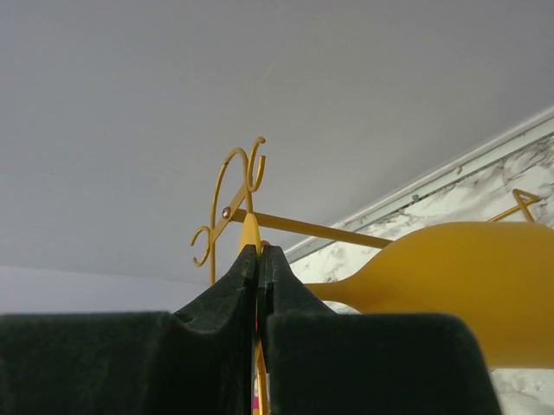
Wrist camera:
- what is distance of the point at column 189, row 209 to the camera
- 0.635 metres.
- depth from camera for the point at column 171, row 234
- 0.747 metres.
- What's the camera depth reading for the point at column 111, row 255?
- 0.865 metres.
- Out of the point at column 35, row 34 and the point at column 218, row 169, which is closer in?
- The point at column 35, row 34.
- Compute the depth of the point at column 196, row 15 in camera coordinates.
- 0.292 metres.
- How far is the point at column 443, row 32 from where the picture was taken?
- 0.309 metres.
